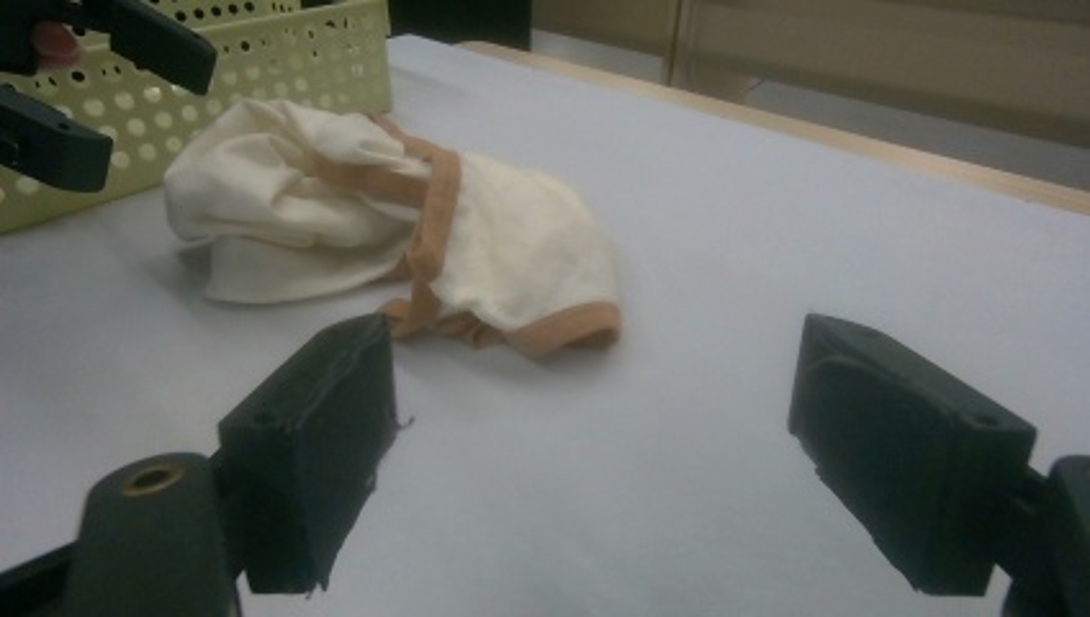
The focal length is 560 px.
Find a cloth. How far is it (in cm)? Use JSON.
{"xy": [330, 201], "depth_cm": 25.1}
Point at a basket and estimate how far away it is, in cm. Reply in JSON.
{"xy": [304, 57], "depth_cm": 37.7}
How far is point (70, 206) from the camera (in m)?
0.32
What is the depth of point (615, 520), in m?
0.17
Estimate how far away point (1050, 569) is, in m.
0.06
